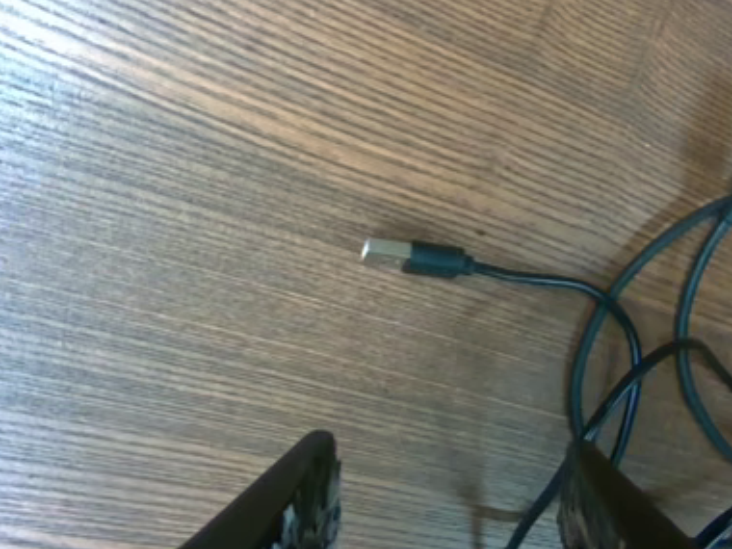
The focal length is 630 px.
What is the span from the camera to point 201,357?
186mm

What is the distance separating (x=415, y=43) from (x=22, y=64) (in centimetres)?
10.2

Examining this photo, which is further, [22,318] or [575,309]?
[575,309]

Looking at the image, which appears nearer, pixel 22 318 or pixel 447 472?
pixel 22 318

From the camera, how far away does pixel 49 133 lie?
172mm

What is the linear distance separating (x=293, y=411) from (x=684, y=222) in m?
0.143

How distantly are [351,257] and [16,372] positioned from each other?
93 millimetres

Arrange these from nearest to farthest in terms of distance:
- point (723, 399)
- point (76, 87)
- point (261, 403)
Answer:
point (76, 87) < point (261, 403) < point (723, 399)

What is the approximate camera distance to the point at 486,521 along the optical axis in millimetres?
208

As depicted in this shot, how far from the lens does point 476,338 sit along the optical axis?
198 mm

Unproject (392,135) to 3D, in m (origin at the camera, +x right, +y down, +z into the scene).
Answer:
(0.008, -0.041, 0.184)

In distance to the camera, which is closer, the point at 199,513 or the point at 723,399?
the point at 199,513

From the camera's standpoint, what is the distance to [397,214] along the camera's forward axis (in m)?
0.188

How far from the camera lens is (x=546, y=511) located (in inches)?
8.32

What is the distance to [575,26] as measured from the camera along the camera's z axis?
0.611 ft

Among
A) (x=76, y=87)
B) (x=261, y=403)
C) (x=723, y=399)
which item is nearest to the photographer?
(x=76, y=87)

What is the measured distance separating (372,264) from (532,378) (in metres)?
0.066

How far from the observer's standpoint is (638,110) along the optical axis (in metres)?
0.194

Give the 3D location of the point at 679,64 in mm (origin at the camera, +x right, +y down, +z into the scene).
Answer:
(104, -70, 193)

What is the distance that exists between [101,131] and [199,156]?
0.025 metres

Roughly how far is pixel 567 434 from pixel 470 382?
4.1cm

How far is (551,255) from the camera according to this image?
197 millimetres

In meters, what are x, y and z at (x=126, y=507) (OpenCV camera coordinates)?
(-0.067, 0.066, 0.190)
